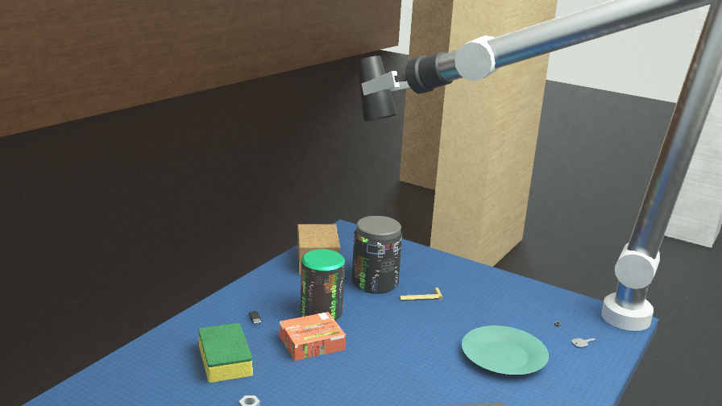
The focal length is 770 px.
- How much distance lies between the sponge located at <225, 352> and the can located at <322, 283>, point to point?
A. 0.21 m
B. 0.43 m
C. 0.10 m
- A
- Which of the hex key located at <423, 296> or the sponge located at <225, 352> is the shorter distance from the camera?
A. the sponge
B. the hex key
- A
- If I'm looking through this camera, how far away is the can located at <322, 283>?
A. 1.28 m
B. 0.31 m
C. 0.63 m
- A
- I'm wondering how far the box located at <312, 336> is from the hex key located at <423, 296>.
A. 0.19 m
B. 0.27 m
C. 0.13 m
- B
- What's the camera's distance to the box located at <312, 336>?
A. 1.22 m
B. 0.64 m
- A
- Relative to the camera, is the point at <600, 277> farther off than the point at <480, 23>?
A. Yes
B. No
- A
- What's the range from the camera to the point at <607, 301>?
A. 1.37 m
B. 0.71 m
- A
